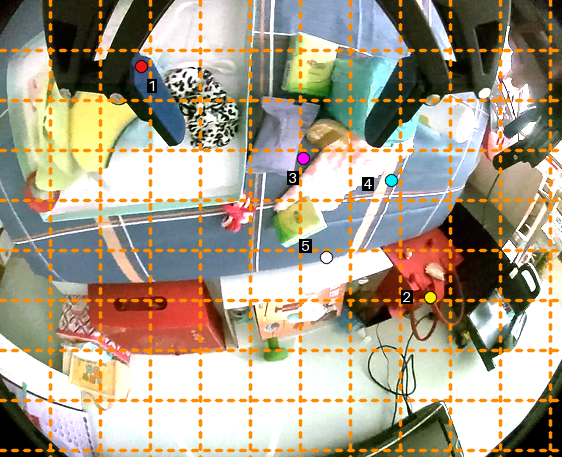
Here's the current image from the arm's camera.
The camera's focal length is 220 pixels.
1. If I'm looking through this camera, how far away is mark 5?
42.0 centimetres
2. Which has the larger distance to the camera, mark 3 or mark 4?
Mark 4
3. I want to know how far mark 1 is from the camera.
5.4 centimetres
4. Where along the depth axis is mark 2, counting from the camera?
41.7 centimetres
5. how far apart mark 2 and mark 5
31.9 centimetres
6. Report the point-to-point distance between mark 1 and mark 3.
22.4 centimetres
